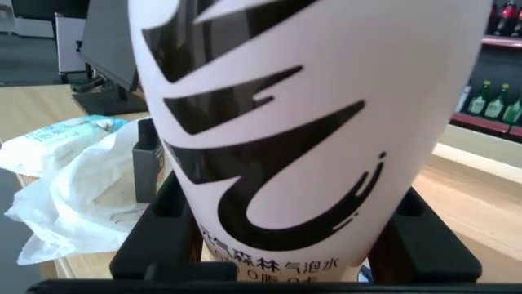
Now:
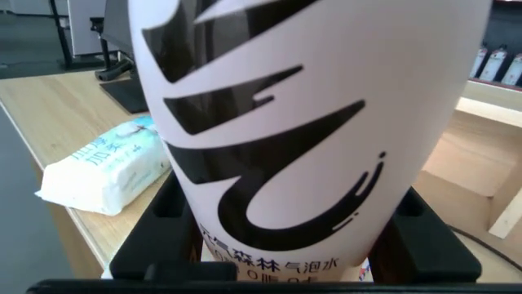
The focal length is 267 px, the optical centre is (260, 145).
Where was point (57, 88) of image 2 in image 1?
[34, 96]
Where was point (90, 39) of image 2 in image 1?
[76, 59]
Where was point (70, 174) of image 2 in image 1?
[17, 145]
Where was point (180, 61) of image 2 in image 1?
on the gripper
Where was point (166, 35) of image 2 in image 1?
on the gripper
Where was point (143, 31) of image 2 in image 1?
on the gripper
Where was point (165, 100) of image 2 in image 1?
on the gripper
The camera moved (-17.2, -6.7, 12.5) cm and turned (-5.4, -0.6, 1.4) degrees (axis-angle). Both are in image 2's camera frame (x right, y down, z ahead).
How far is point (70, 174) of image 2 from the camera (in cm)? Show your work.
Match in image 1: (17, 145)
Lens distortion: small
With the camera's turn undone = (17, 145) rotated by (5.4, 0.6, -1.4) degrees = (21, 126)
Shift in x = 21 - 70 = -49 px
Pixels from centre = 21 - 260 = -239 px
Depth = (focal length · move right - pixels from centre · move ahead) / shift = (267 · (-17.2) - (-239) · 12.5) / (-49) = (-4592.4 - (-2987.5)) / (-49) = -1604.9 / (-49) = 32.8 cm
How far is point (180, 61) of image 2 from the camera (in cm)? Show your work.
Match in image 1: it moves with the camera, so can't triangulate
Depth by eye ≈ 4.8 cm
